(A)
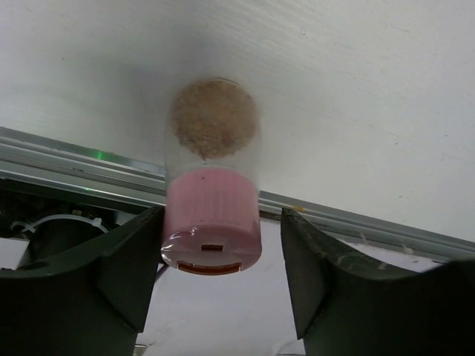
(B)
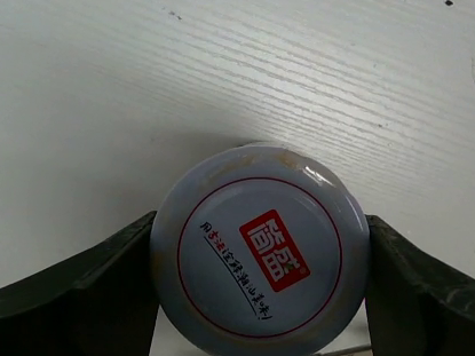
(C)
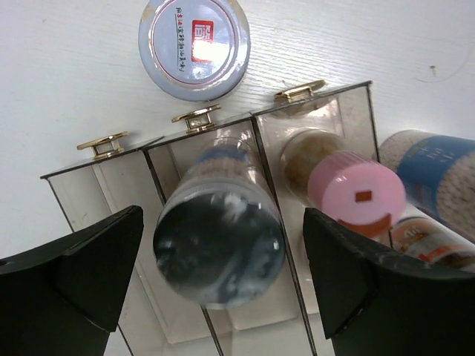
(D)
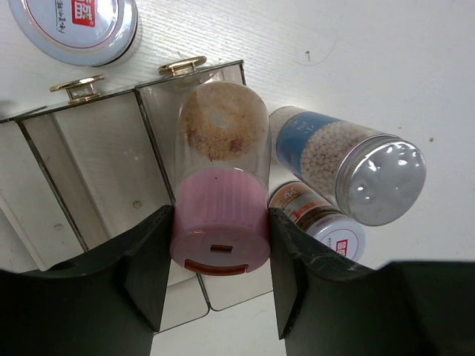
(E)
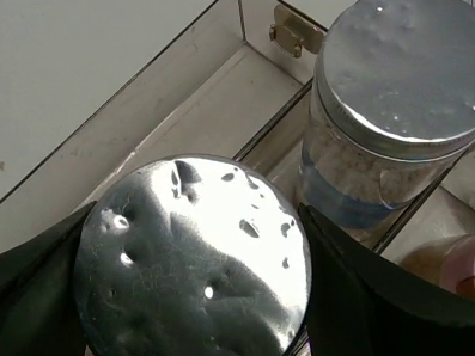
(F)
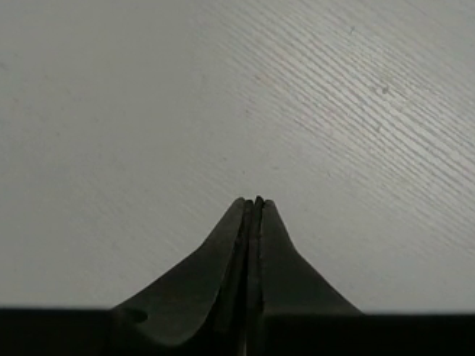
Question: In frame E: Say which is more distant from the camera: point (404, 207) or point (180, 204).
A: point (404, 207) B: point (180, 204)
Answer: A

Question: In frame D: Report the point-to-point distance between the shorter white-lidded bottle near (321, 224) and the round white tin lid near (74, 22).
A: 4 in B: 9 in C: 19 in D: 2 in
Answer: B

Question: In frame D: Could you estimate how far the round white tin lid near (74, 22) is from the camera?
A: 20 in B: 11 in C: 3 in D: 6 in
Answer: D

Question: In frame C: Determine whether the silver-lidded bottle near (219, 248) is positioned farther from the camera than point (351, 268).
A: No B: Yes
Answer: B

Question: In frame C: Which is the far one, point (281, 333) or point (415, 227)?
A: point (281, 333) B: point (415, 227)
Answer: A

